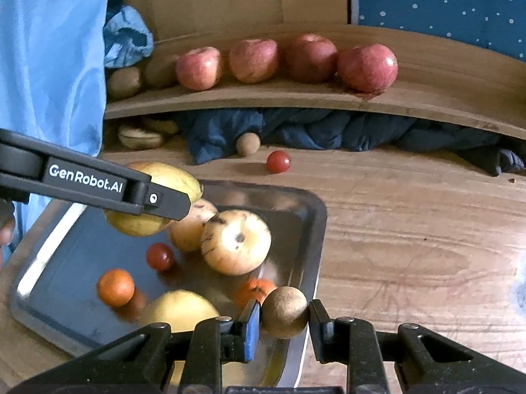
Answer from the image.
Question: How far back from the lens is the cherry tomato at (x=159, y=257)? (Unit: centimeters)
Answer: about 22.6 cm

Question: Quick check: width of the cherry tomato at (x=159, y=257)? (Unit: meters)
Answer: about 0.026 m

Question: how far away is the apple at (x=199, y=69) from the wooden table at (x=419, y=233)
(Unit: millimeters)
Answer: about 295 mm

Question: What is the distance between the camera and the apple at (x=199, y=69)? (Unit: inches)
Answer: about 11.9 in

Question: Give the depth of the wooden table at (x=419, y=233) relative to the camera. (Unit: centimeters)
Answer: about 23.8 cm

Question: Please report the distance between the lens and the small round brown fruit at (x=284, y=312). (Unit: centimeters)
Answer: about 13.0 cm

